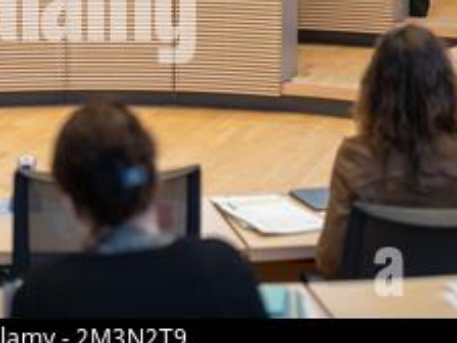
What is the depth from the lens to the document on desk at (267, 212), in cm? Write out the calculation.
Opposite edges: (224, 213), (322, 213)
Real span across the line of sight ≈ 30.3 cm
Span in the image = 322 − 224 = 98 px
Focal length ≈ 1630 px
Distance from the camera = focal length × real span ÷ span in the image = 1630 × 30.3 ÷ 98 = 504.0 cm
